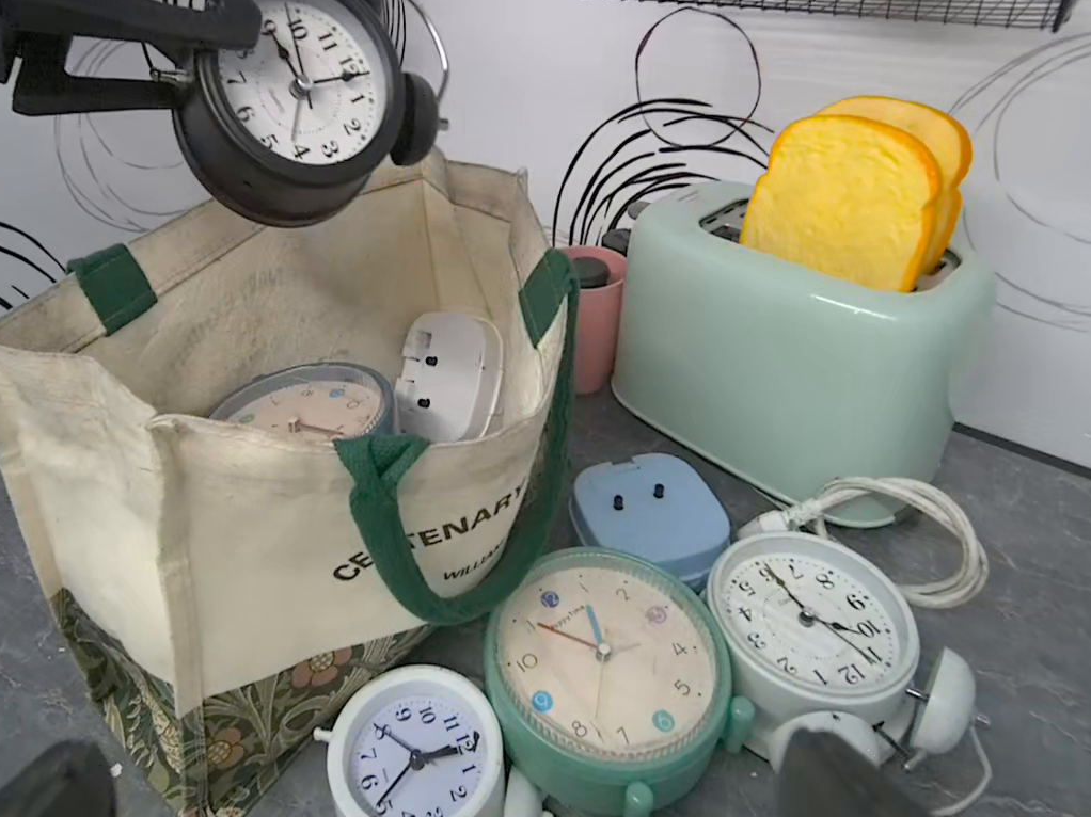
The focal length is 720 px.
Input: Does the width of the canvas bag located at (248, 566) fall short of 70 cm? (Y/N)
Output: Y
Input: To get the canvas bag located at (248, 566) over to the pink cup located at (597, 300), would it have to go right or left in the image?
Output: right
Input: In the camera's frame, what displacement brings the canvas bag located at (248, 566) to where the mint clock located at (611, 687) is? Give left/right, up/down and forward/back. Report lengths in cm. Positive means right and down and forward.
Output: 16.7, 7.2, 5.8
